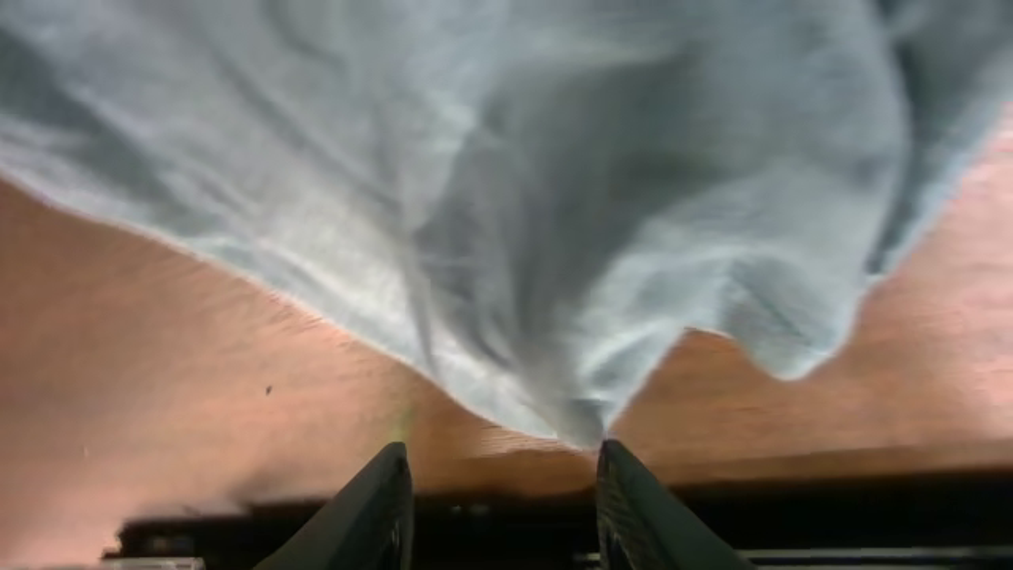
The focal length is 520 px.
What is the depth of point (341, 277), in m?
0.139
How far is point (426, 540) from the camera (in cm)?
22.3
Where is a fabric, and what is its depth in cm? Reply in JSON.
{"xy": [540, 182], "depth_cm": 11.2}
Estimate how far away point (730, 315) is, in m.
0.124
